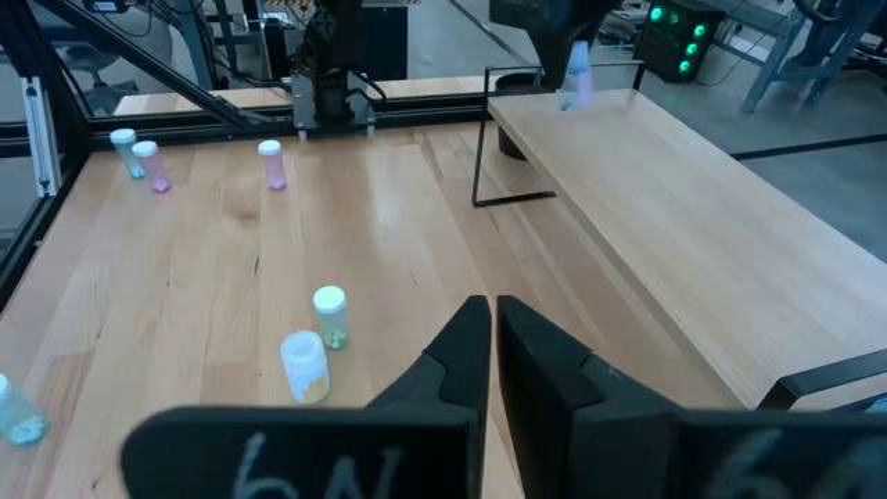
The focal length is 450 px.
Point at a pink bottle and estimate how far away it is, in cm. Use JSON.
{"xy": [269, 147], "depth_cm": 56.5}
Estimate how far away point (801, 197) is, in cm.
229.4
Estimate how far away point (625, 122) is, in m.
0.48
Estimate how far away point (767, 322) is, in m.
0.28
